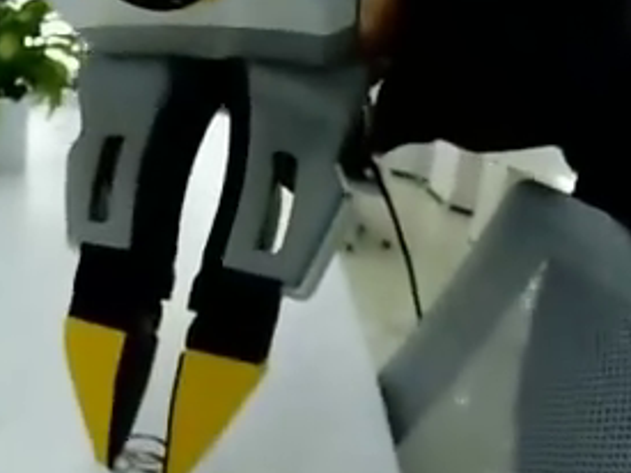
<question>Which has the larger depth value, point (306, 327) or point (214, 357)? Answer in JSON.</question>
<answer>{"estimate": "point (306, 327)"}</answer>
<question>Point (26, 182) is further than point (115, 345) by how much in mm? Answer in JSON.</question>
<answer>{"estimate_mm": 501}</answer>
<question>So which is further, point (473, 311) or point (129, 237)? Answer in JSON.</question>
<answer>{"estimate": "point (473, 311)"}</answer>
